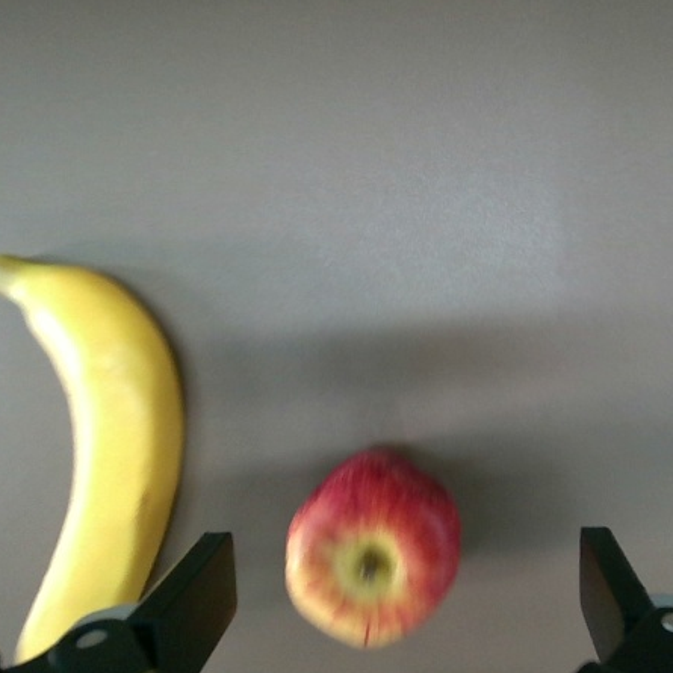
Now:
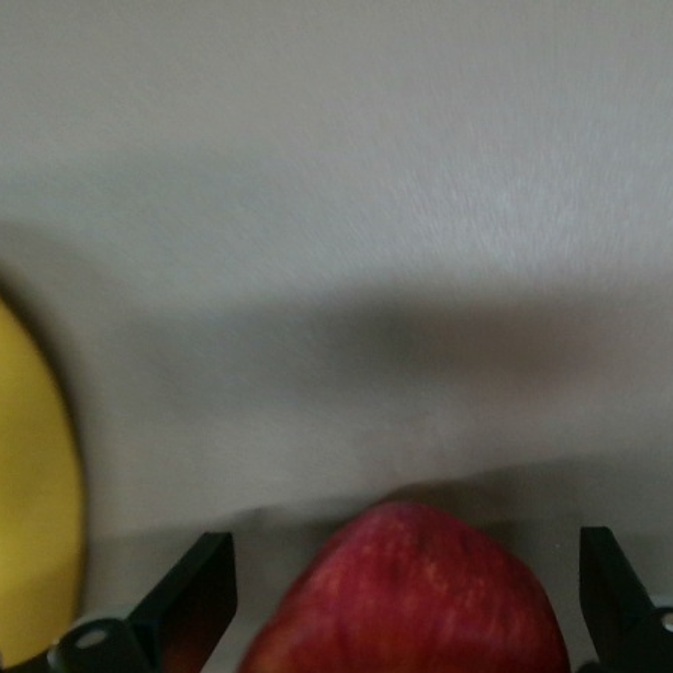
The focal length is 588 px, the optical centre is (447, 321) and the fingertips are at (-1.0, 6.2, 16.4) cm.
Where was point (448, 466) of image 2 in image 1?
[406, 431]
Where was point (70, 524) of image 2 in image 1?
[178, 462]
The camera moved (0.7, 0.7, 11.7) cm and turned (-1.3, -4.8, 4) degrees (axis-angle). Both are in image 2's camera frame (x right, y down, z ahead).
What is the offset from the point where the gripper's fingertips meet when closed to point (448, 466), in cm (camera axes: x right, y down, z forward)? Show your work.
Same point in image 1: (406, 431)
Lens distortion: small
Corrected for the turn = (406, 431) rotated by (1.3, 4.8, -4) degrees = (463, 418)
Shift in y = 418 - 466 = -48 px
Pixels from centre = 418 - 321 = 97 px
Depth = (focal length × move down - pixels from centre × move ahead) / shift = (588 × 0.7 - 97 × 11.7) / (-48) = (411.6 - 1134.9) / (-48) = -723.3 / (-48) = 15.1 cm
Right of the camera = (x - centre x) × depth / focal length = (448 - 447) × 15.1 / 588 = 0.0 cm
Down from the camera = (y - centre y) × depth / focal length = (466 - 321) × 15.1 / 588 = 3.7 cm
Offset = (right, down, depth) - fingertips = (0.0, 3.7, 15.1) - (-1.0, 6.2, 16.4) = (1.0, -2.5, -1.3) cm
Between the fingers? no
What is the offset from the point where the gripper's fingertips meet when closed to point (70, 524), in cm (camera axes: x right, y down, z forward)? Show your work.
Same point in image 1: (178, 462)
Lens distortion: small
Corrected for the turn = (178, 462) rotated by (1.3, 4.8, -4) degrees = (246, 460)
Shift in x = 246 - 70 = 176 px
Pixels from centre = 246 - 447 = -201 px
Depth = (focal length × move right - pixels from centre × move ahead) / shift = (588 × 0.7 - (-201) × 11.7) / 176 = (411.6 - (-2351.7)) / 176 = 2763.3 / 176 = 15.7 cm
Right of the camera ≈ -10.2 cm
Down from the camera ≈ 5.5 cm
Offset = (right, down, depth) - fingertips = (-10.2, 5.5, 15.7) - (-1.0, 6.2, 16.4) = (-9.2, -0.7, -0.7) cm
Between the fingers? no
